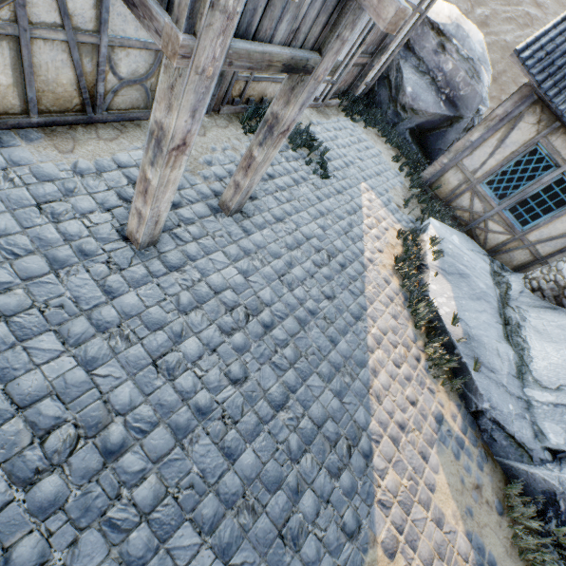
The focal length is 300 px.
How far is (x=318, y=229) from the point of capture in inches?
209

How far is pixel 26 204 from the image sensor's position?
3039mm

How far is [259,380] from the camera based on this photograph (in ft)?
11.3

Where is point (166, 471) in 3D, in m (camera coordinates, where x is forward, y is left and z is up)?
(2.62, 1.01, -1.63)

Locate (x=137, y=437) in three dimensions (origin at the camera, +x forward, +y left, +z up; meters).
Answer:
(2.63, 1.26, -1.34)

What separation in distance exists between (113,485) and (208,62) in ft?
10.4

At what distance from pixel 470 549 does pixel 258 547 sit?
3.02 m

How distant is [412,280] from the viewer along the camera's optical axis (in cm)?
577

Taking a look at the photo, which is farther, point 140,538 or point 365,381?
point 365,381

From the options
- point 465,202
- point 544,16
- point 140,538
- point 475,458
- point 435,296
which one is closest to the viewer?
point 140,538

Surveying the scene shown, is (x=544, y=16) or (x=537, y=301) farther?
(x=544, y=16)

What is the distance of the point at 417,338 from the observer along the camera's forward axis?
17.5 ft

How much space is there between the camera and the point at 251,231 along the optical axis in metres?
4.46

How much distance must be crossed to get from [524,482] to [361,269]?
4148mm

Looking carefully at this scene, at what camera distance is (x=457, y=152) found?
7.75 metres

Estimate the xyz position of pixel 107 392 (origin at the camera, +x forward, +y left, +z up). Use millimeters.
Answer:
(2665, 1542, -966)

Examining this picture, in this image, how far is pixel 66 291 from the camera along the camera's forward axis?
9.42 ft

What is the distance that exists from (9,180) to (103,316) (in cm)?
171

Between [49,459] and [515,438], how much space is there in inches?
238

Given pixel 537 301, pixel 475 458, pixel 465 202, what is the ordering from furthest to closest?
pixel 465 202 > pixel 537 301 > pixel 475 458

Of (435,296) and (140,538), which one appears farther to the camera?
(435,296)

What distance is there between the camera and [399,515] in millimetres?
3570

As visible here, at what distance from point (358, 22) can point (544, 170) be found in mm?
6803
